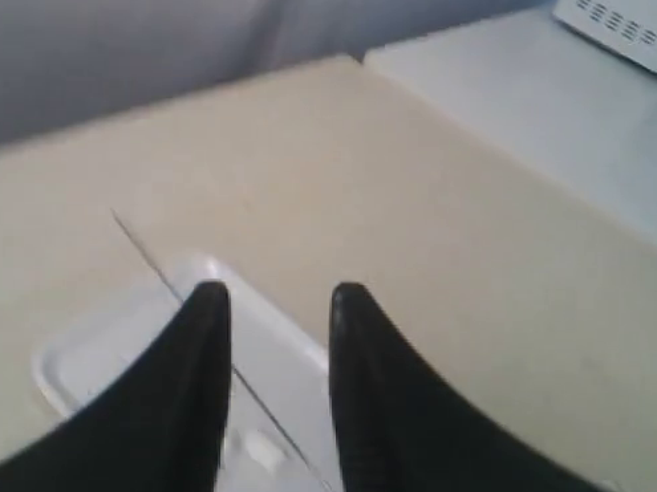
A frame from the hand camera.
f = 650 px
Ignoring left-right and up-down, how far ahead of the fingers along the gripper's axis is the tray at (80, 364)? Use a full sentence.
Ignoring sideways offset, the tray at (80, 364) is ahead of the fingertips along the gripper's axis by 292 mm.

By how much, and which way, is the tray at (80, 364) off to the side of the gripper? Use a full sentence.
Centering the tool tip on the tray at (80, 364) calls for a sideways translation of 144 mm to the left.

What up/down adjustment of the end effector, in its own frame, centers it on the tray at (80, 364)? Use a full sentence.
Measured in the wrist cam image, the tray at (80, 364)'s vertical distance from the end effector's aim line is 238 mm down.

